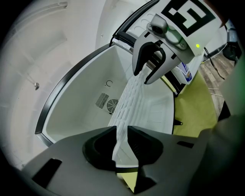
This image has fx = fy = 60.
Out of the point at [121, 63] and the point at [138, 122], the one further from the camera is the point at [138, 122].
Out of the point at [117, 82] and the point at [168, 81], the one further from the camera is the point at [117, 82].
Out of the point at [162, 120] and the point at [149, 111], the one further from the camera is the point at [149, 111].
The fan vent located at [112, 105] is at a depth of 33.1 centimeters.
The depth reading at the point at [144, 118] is 37.9 centimeters.
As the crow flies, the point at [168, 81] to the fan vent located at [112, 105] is 34.9 centimeters.
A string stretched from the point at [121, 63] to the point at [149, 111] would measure 36.1 centimeters.
